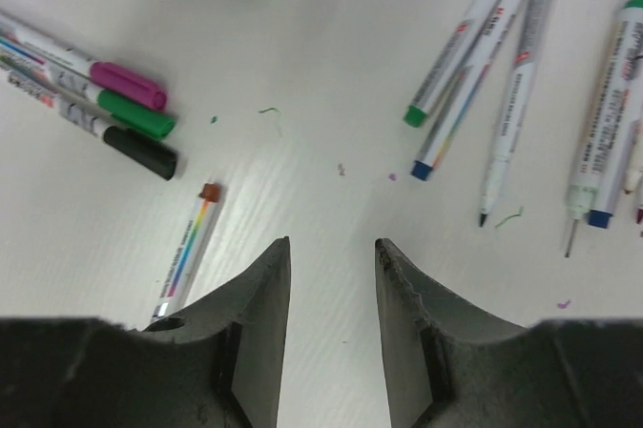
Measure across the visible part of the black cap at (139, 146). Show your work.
Actual span: about 4.1 cm
Edges: (109, 128), (175, 168)
Span in pixels = sqrt((175 - 109)^2 + (168 - 128)^2) = 77 px
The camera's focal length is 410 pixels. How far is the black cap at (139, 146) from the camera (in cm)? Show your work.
Depth = focal length * actual span / span in pixels = 410 * 4.1 / 77 = 21.8 cm
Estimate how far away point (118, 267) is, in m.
0.23
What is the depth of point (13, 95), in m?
0.23
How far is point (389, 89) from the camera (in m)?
0.21
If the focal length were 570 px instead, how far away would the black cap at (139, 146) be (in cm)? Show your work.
Depth = focal length * actual span / span in pixels = 570 * 4.1 / 77 = 30.4 cm
